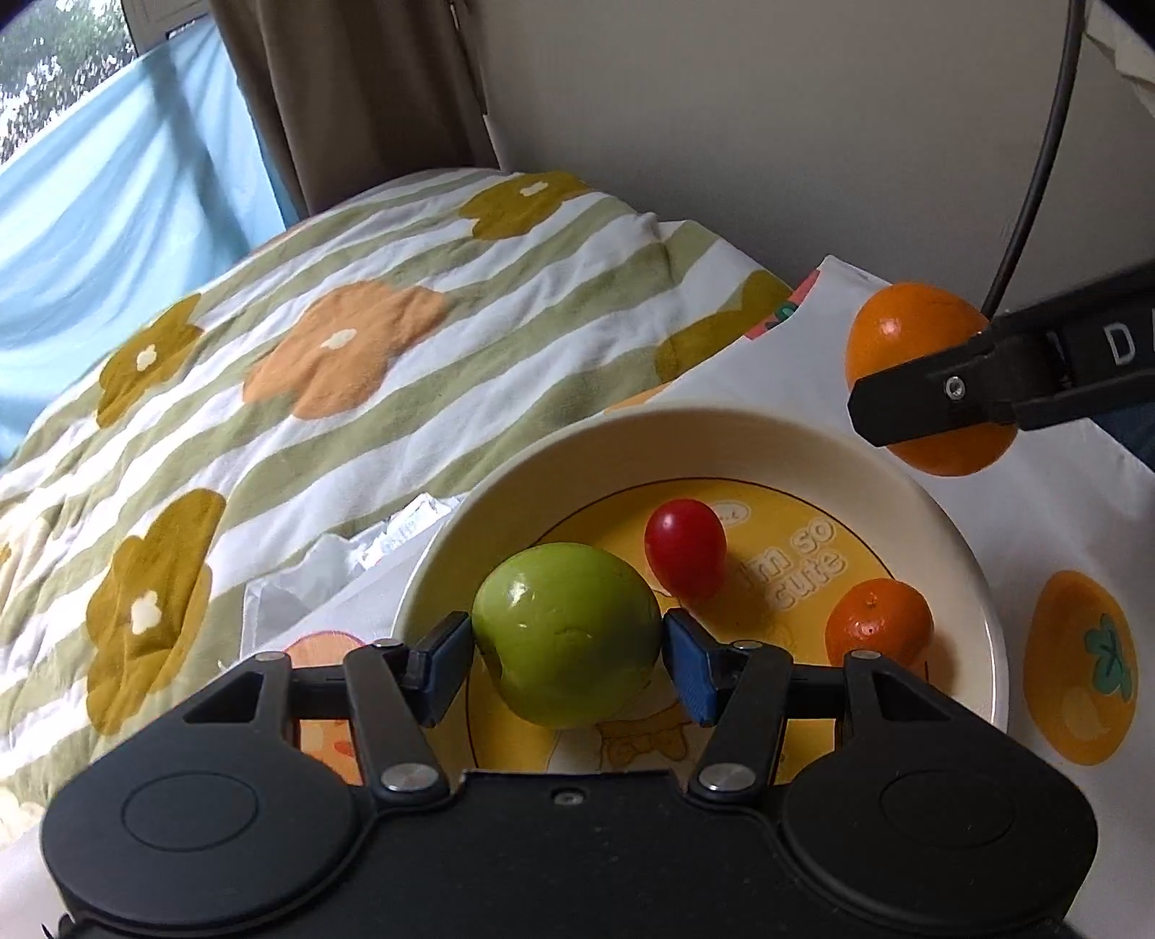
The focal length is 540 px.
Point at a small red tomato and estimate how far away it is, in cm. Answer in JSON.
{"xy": [683, 533], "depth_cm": 17.7}
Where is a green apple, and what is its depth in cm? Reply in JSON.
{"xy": [567, 624], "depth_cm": 13.0}
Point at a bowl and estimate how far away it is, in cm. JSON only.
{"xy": [816, 513], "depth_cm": 20.0}
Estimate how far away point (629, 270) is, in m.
0.625
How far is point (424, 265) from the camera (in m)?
0.732
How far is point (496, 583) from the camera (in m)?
0.143
